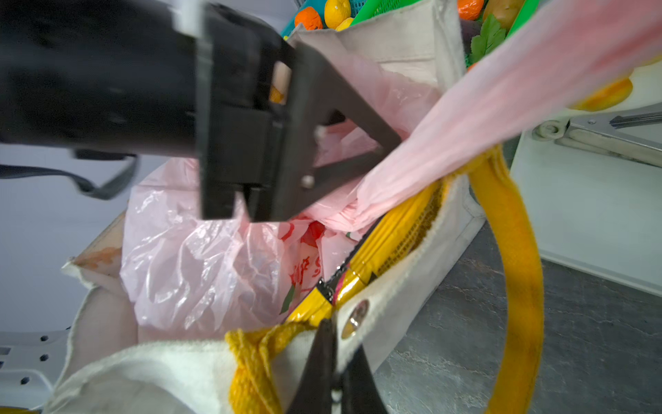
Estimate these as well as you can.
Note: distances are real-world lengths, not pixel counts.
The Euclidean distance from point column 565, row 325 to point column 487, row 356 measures 7.1 centimeters.
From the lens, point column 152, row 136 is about 8.2 centimeters away.
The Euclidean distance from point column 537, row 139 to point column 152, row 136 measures 37.0 centimeters.
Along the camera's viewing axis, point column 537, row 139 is 27.9 centimeters out.
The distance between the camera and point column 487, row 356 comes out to 22.1 centimeters.
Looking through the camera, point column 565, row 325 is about 20.7 centimeters away.
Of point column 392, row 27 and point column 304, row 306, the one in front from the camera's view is point column 304, row 306.
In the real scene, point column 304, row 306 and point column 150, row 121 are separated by 8.6 centimeters, point to point.
